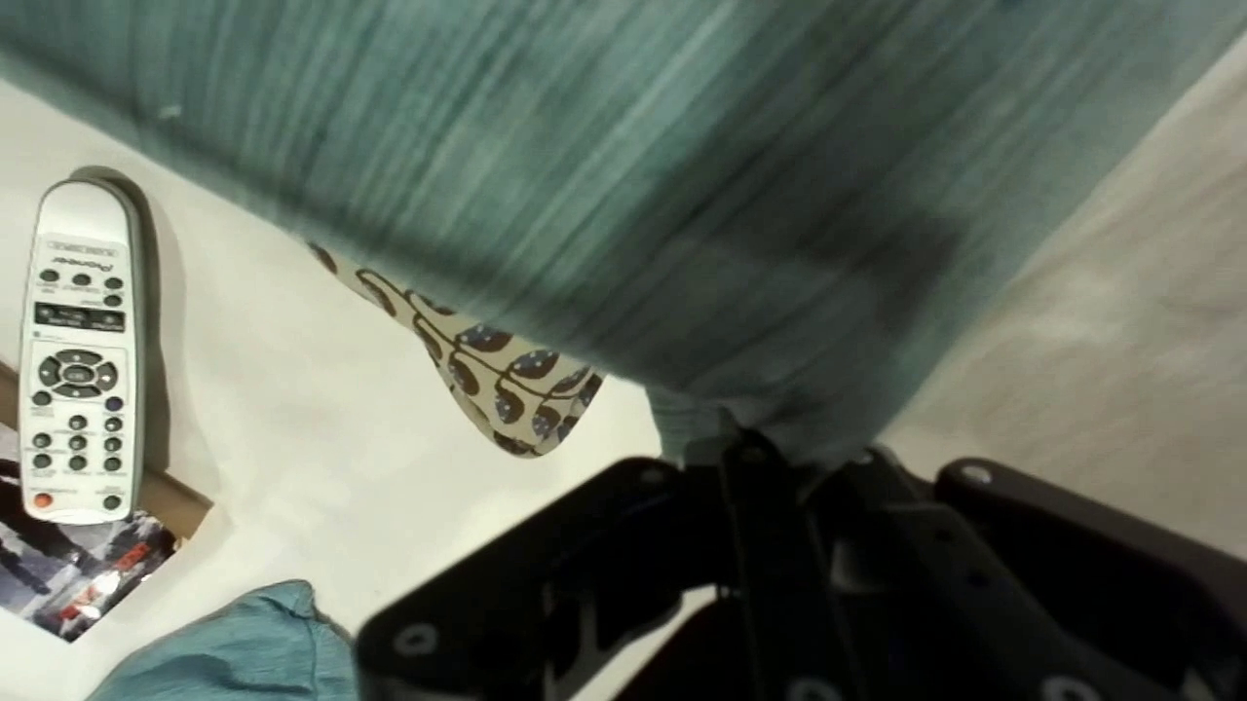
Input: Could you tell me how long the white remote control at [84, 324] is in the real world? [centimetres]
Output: 16.7
